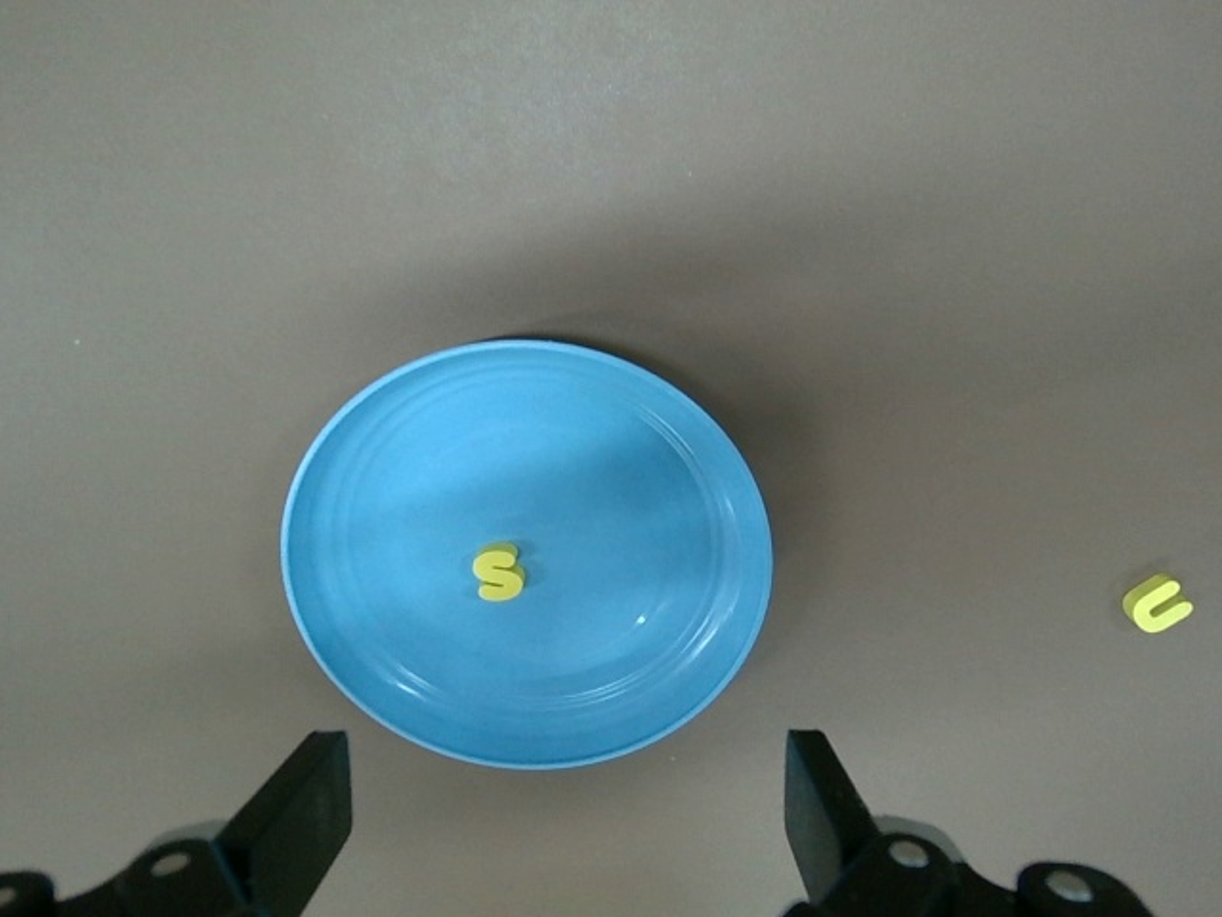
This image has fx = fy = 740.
teleop here, will the blue plate fit between the pads at 380 millimeters open? Answer yes or no. yes
Depth to the blue plate, please. Report lengths in mm. Roughly is fine. Looks like 297 millimeters.
